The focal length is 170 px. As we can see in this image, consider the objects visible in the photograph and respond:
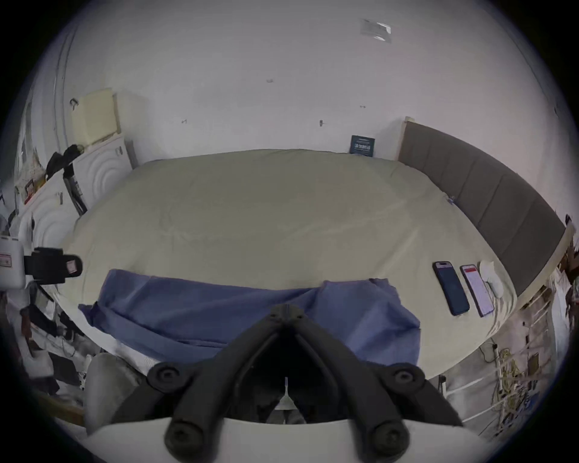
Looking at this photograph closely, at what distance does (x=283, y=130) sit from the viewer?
39.93 inches

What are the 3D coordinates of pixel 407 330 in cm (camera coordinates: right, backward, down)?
(16.9, -18.1, 14.1)

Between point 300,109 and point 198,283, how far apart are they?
1.114 meters

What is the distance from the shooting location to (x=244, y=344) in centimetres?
6.0

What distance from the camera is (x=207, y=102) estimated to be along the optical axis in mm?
861

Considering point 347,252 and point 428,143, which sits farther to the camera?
point 428,143

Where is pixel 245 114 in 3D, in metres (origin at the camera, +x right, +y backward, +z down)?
(-0.290, -0.935, -0.778)

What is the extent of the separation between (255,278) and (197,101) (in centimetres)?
126.5

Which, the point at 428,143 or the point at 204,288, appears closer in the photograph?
the point at 204,288

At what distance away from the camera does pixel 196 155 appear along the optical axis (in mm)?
1105

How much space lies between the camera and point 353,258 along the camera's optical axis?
1.164 feet

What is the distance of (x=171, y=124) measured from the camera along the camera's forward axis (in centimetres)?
93.3

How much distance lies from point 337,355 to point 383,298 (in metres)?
0.205

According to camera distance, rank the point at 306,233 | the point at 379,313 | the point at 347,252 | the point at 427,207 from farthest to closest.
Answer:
the point at 427,207
the point at 306,233
the point at 347,252
the point at 379,313

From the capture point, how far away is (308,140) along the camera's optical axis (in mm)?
1050

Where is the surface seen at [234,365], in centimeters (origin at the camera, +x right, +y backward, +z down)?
(-2.0, -4.7, 4.8)

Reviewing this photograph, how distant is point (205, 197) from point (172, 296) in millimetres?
376

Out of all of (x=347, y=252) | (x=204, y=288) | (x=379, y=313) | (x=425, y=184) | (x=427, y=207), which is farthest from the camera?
(x=425, y=184)

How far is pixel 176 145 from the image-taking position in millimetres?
1044

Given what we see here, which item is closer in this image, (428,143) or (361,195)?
(361,195)

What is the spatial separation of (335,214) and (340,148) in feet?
2.771

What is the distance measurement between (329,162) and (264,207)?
521mm

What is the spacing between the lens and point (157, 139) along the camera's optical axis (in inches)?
38.90
